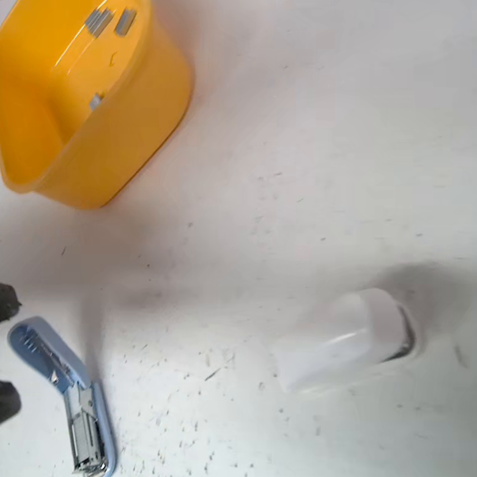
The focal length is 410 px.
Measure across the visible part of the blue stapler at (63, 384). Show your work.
Real span ~ 10.5 cm
Edges: (30, 318), (110, 476)
Apparent span = sqrt((110 - 30)**2 + (476 - 318)**2) = 177 px
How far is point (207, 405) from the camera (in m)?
0.231
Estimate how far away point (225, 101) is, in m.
0.289
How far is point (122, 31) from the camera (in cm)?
38.8
